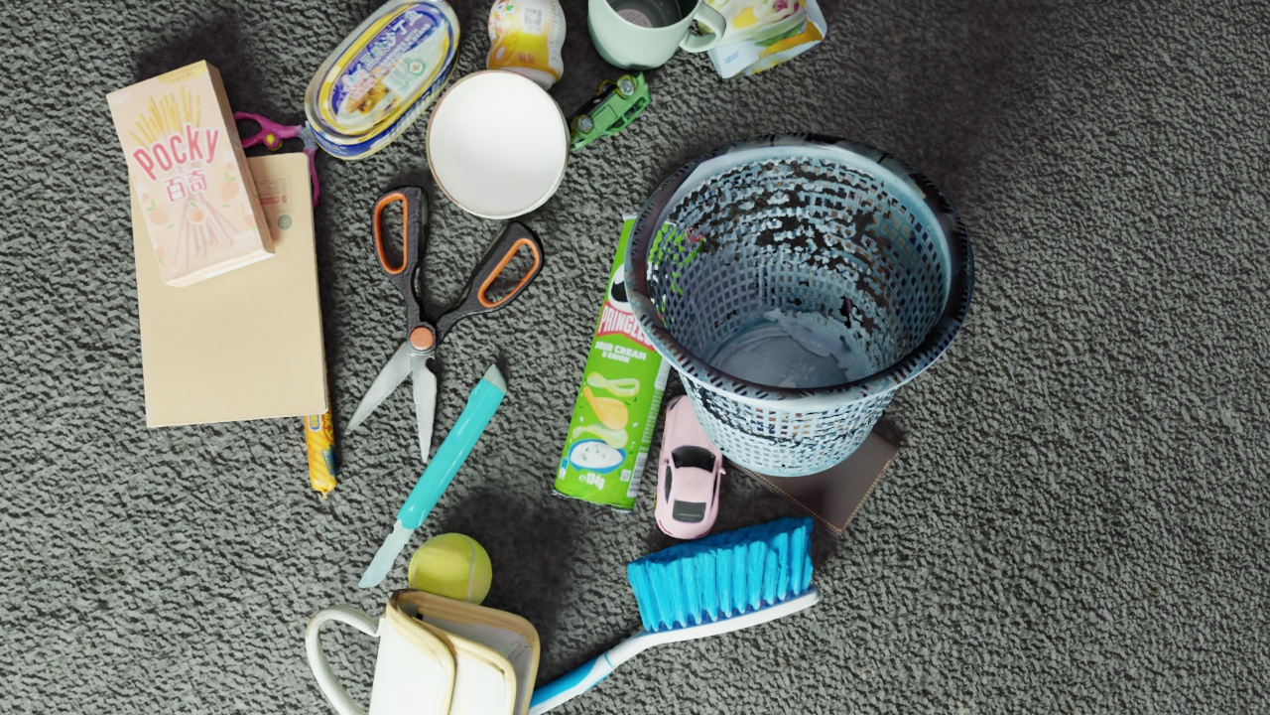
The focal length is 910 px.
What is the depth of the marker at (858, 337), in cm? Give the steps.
Edge pixels: (858, 272), (866, 399)
True size across the view ≈ 11.1 cm
Size in the image = sqrt((866 - 858)^2 + (399 - 272)^2) = 127 px
Distance from the camera = focal length * true size / size in the image = 910 * 11.1 / 127 = 79.5 cm
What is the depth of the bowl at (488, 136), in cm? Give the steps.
Edge pixels: (497, 70), (497, 220)
True size across the view ≈ 12.0 cm
Size in the image = 220 - 70 = 150 px
Distance from the camera = focal length * true size / size in the image = 910 * 12.0 / 150 = 72.8 cm
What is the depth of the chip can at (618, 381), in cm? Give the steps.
Edge pixels: (632, 214), (559, 496)
True size across the view ≈ 23.6 cm
Size in the image = sqrt((632 - 559)^2 + (496 - 214)^2) = 291 px
Distance from the camera = focal length * true size / size in the image = 910 * 23.6 / 291 = 73.8 cm
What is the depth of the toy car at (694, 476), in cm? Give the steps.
Edge pixels: (687, 395), (674, 538)
True size across the view ≈ 12.0 cm
Size in the image = sqrt((687 - 674)^2 + (538 - 395)^2) = 144 px
Distance from the camera = focal length * true size / size in the image = 910 * 12.0 / 144 = 75.8 cm
